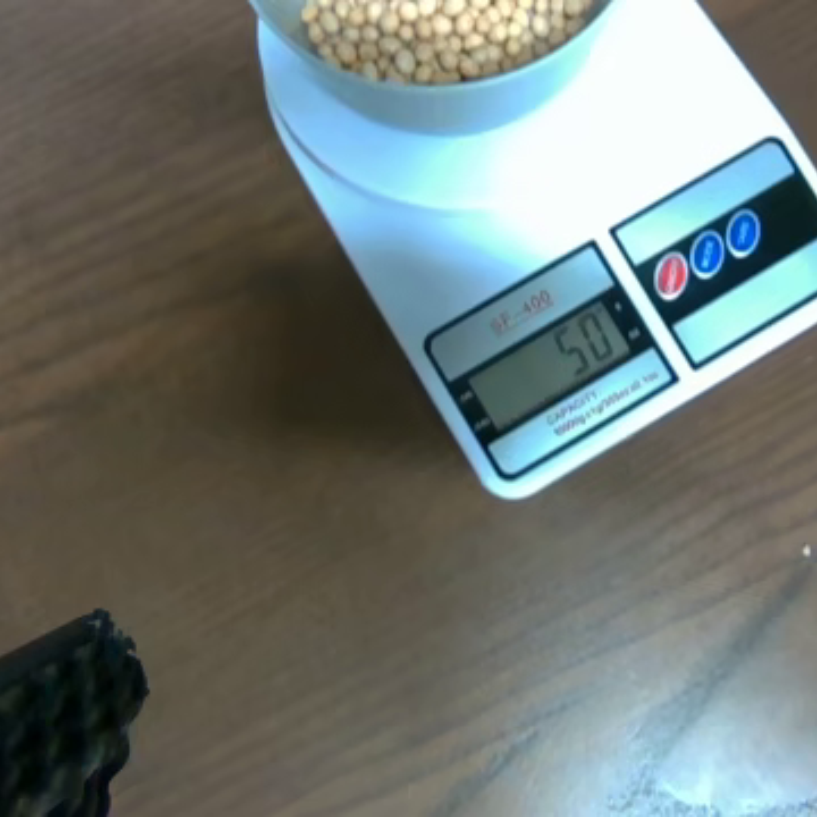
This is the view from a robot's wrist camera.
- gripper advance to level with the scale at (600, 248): 0.17 m.
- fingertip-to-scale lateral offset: Right by 0.04 m.
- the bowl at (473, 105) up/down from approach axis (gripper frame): Up by 0.06 m.
